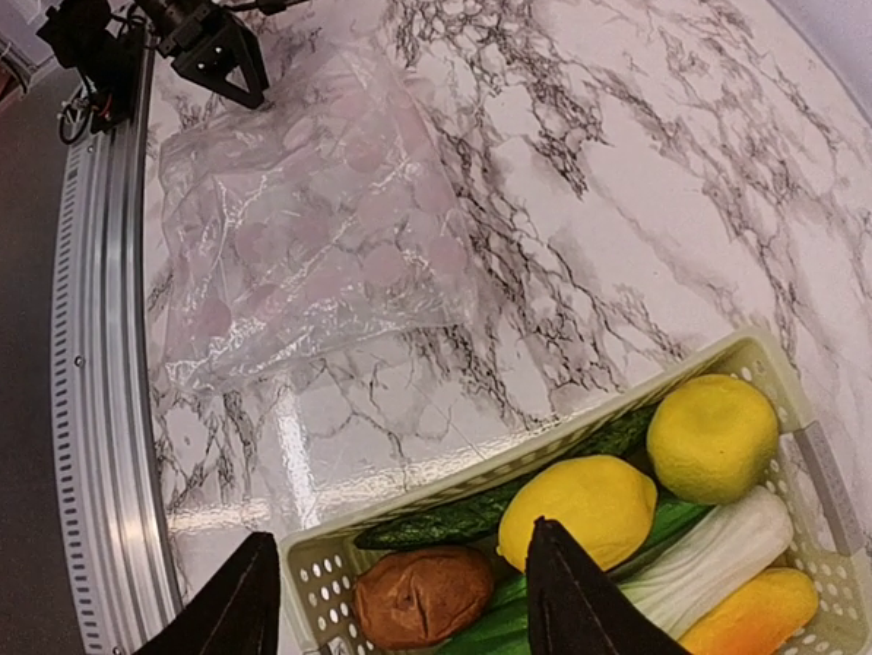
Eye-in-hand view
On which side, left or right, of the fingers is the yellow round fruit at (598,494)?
Right.
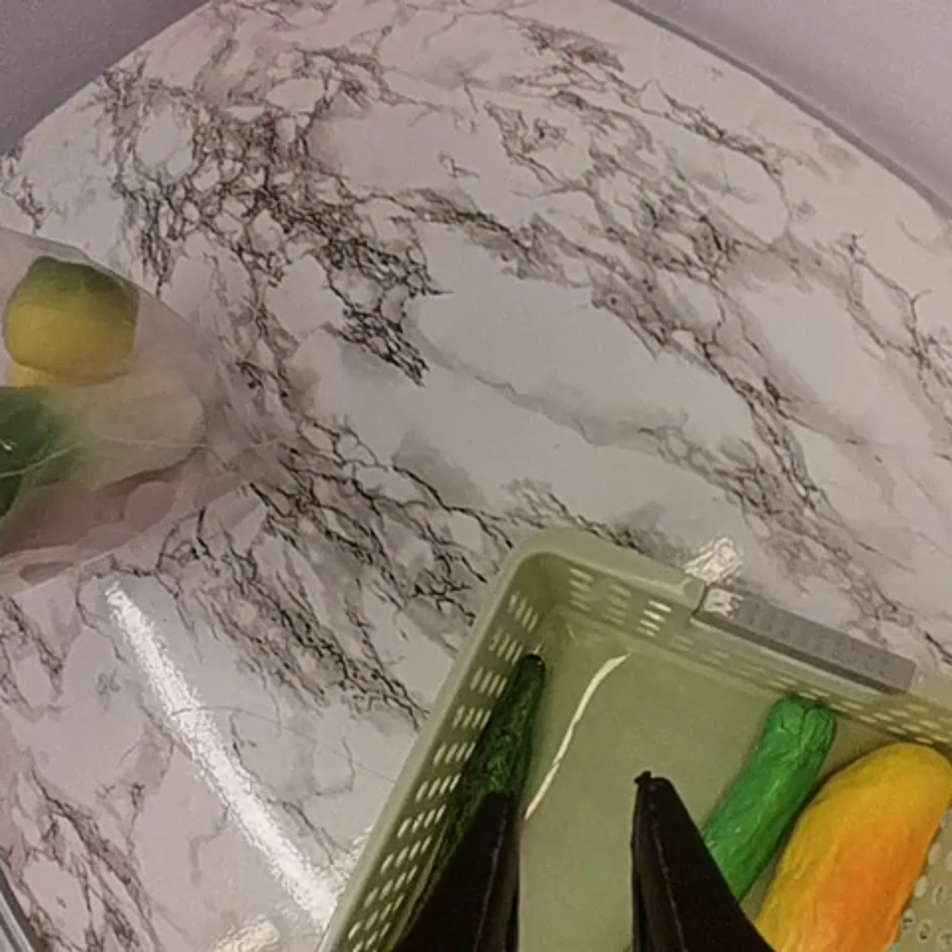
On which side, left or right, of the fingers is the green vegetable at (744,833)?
Right.
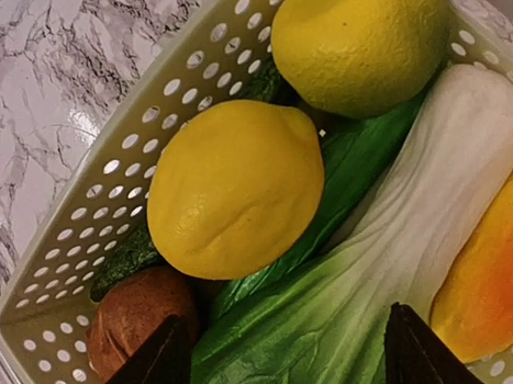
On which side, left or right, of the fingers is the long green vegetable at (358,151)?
Right.
